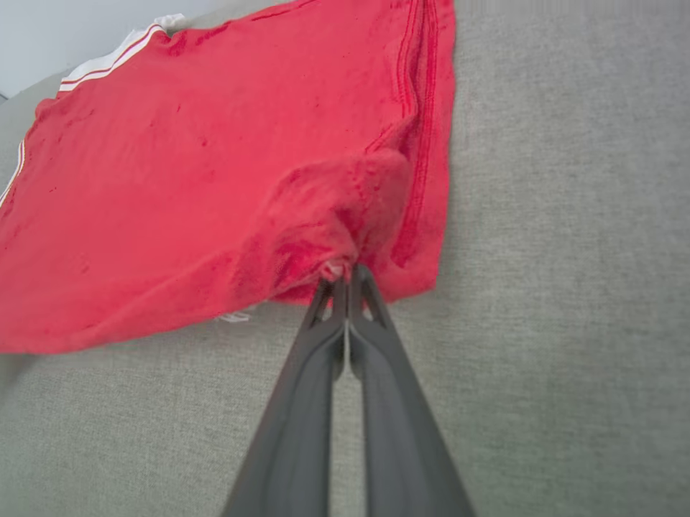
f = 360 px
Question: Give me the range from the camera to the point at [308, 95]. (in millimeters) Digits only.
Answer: 237

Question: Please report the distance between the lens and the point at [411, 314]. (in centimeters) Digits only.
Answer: 16.1

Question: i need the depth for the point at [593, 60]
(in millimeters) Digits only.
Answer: 179

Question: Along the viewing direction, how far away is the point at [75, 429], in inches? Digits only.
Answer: 8.3

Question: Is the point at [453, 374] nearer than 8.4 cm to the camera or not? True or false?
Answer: false

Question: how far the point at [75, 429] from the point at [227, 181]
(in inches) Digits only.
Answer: 7.2

